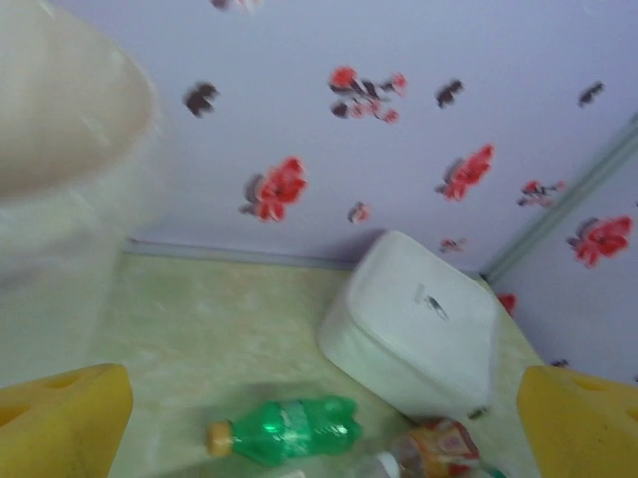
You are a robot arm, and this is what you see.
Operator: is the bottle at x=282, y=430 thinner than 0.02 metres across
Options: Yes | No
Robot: No
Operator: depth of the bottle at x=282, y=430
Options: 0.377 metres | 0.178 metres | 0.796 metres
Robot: 0.377 metres
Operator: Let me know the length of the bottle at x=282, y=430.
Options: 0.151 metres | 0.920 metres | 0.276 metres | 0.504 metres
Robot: 0.151 metres
